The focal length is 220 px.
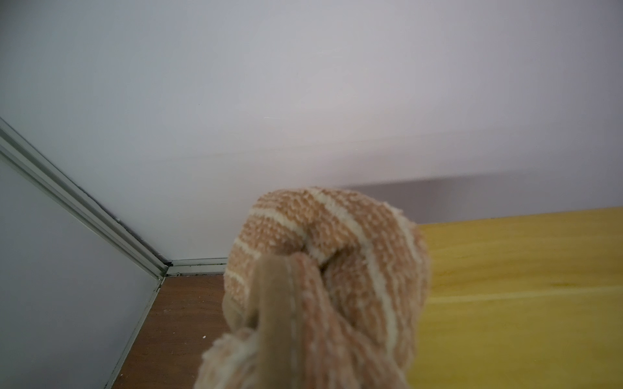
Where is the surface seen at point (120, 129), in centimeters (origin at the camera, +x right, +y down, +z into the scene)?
(-30.2, -9.6, 34.6)

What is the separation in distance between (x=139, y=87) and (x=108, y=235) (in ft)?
1.020

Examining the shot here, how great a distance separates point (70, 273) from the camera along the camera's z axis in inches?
15.10

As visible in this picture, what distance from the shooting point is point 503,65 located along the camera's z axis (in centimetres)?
25.5

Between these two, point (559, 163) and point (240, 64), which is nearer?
point (240, 64)

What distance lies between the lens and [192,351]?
43.7 centimetres

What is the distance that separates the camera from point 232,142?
0.352m

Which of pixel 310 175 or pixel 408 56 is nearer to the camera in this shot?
pixel 408 56

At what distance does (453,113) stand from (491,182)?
169 mm

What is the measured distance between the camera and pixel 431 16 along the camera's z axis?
22.9 cm

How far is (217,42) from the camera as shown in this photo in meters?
0.261

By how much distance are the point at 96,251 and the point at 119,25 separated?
0.383 m

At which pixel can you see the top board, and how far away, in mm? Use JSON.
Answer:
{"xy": [522, 286], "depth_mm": 115}

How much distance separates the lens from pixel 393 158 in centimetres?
35.5

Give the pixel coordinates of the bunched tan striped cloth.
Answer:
[323,269]

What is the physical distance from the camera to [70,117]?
1.092 feet

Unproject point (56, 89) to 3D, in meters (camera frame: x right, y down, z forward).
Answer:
(-0.360, -0.139, 0.308)

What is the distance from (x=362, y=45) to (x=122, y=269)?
0.603m

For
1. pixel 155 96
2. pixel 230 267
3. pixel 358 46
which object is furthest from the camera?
pixel 155 96
